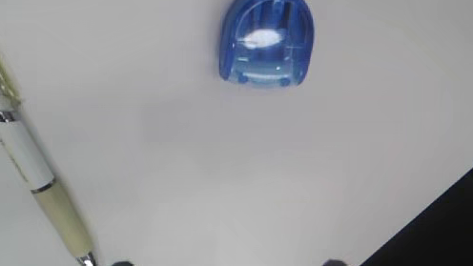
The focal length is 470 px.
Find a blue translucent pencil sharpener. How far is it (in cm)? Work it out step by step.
Location: (268, 28)
Edge pixels: (222, 29), (312, 44)
Size in the image = √((312 − 222)² + (44 − 29)²) = 91 px
Physical size ≈ 3.6 cm
Depth = focal length × physical size ÷ size in the image = 470 × 3.6 ÷ 91 = 18.6 cm
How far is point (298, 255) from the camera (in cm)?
25.2
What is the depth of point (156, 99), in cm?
20.4
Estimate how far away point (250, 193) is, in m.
0.231
